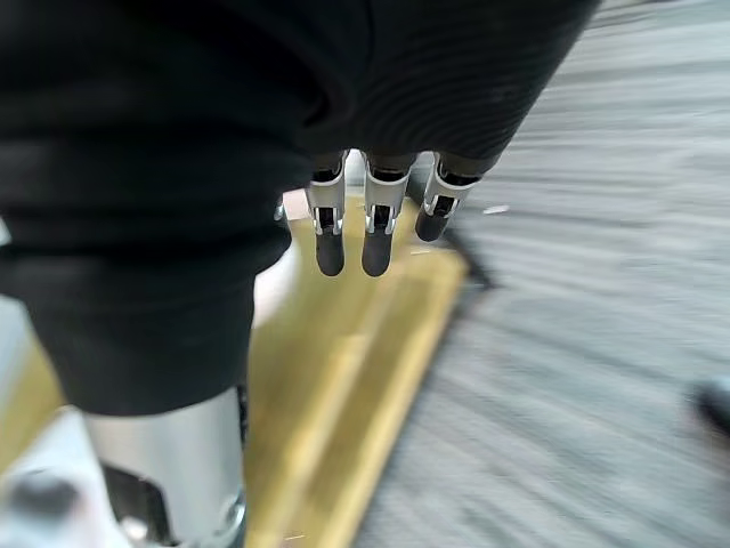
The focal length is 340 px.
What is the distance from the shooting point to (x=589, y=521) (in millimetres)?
454

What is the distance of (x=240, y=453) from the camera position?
6.5cm

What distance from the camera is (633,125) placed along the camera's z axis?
1.845ft

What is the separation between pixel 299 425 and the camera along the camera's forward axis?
41.2 centimetres

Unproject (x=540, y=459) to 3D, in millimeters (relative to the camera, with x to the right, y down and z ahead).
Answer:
(271, 254, 505)

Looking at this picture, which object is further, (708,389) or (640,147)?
(640,147)

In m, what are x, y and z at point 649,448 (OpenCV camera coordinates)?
(0.380, 0.210, 0.441)

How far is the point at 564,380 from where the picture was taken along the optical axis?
51.7 cm

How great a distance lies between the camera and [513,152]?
672 mm

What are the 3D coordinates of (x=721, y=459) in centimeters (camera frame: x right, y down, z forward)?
(43.7, 20.7, 39.8)

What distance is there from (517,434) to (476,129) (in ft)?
1.889

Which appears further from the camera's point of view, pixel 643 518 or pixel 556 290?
pixel 556 290

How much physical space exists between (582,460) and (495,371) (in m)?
0.162

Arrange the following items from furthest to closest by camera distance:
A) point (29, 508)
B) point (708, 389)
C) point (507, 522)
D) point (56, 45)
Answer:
point (507, 522) → point (708, 389) → point (29, 508) → point (56, 45)

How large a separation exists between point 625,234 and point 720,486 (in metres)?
0.343

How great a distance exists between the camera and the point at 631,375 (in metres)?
0.474

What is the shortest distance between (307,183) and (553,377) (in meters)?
0.581

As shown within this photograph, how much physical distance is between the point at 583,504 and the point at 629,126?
23.04 inches

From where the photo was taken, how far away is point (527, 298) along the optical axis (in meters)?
0.579

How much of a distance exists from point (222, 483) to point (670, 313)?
61.0 centimetres

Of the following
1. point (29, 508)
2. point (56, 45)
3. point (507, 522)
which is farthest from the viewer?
point (507, 522)

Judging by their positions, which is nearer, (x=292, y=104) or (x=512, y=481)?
(x=292, y=104)

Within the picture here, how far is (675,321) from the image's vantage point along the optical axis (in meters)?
0.462
